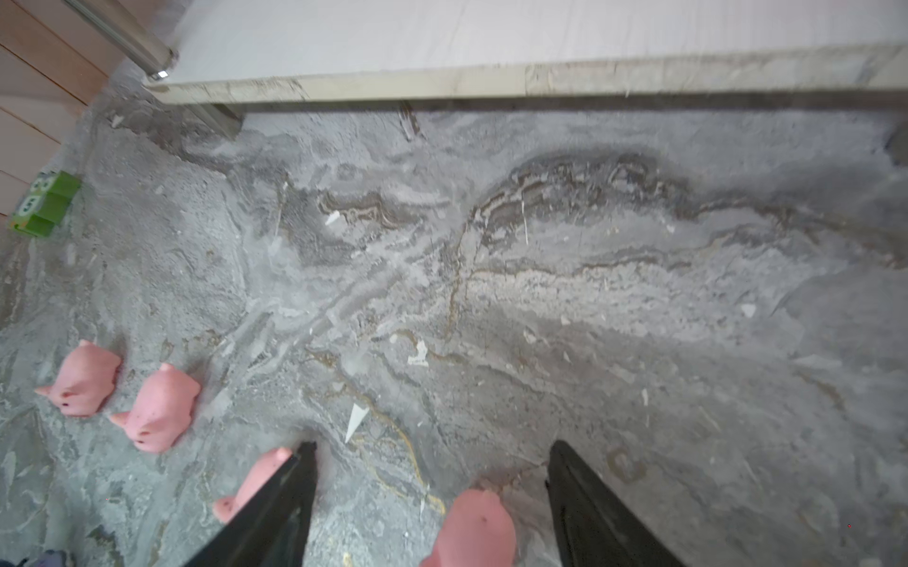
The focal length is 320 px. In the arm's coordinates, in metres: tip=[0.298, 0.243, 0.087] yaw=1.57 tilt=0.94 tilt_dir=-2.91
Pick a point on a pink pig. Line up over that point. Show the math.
Pink pig: at (471, 529)
Where the gripper would land: (480, 452)
Error right in the picture ≈ -0.001 m
Error up in the picture ≈ -0.026 m
Picture right, in the arm's axes = (cos(yaw), sin(yaw)) = (cos(1.57), sin(1.57)) = (0.001, 1.000)
Picture up, in the arm's axes = (-sin(yaw), cos(yaw)) = (-1.000, 0.001)
Move = error right × picture right + error up × picture up = -0.001 × (0.001, 1.000) + (-0.026) × (-1.000, 0.001) = (0.026, -0.001) m
Goal = tip + move = (0.298, 0.243) + (0.026, -0.001) = (0.324, 0.242) m
Length of the move = √(0.026² + (-0.001)²) = 0.026 m
Lined up to begin with (within 0.02 m)? 0.026 ≥ 0.02, so no
